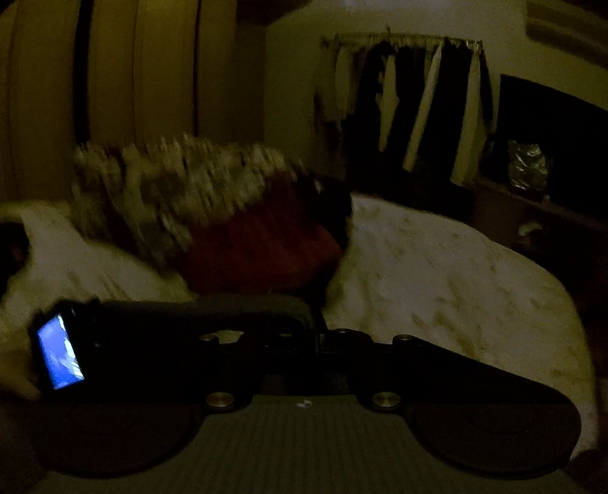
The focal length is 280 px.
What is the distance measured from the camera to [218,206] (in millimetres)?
508

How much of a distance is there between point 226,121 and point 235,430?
196.0cm

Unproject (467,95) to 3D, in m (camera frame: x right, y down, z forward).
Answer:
(0.905, -0.846, 1.222)

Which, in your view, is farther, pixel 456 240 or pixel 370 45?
pixel 370 45

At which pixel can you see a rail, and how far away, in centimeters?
(405, 40), 134.3 centimeters

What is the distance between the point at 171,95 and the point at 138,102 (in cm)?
21.5

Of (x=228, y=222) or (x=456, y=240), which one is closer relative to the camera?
(x=228, y=222)

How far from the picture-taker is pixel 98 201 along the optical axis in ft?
1.35

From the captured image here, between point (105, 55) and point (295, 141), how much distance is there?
5.412ft

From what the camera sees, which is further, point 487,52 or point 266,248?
point 487,52

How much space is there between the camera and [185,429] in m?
0.05

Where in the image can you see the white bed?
(437, 266)

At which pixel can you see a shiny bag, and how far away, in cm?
(528, 167), 116.2 cm

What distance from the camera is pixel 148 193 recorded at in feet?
1.40

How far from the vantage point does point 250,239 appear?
50.3 centimetres

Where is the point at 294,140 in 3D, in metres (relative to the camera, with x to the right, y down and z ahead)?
(-0.088, -0.897, 2.268)

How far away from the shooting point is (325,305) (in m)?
0.58

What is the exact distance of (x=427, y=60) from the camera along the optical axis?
1.29 meters

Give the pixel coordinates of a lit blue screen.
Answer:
(59,352)

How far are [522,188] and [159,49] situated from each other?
7.025 feet

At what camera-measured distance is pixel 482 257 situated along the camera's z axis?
660 millimetres
